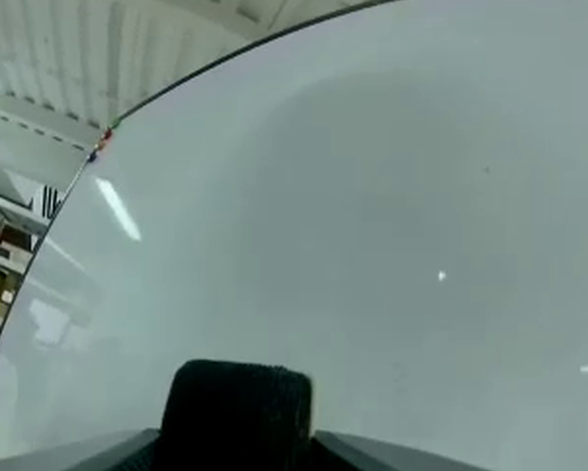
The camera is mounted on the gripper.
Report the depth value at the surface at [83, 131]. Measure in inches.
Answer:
I'd say 113 inches.
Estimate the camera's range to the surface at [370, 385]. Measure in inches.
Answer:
The surface at [370, 385] sits about 5 inches away.
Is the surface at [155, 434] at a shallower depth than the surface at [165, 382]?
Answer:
yes
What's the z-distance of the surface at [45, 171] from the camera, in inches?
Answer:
It's roughly 117 inches from the lens.
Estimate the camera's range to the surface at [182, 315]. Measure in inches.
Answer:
It's roughly 8 inches from the lens.
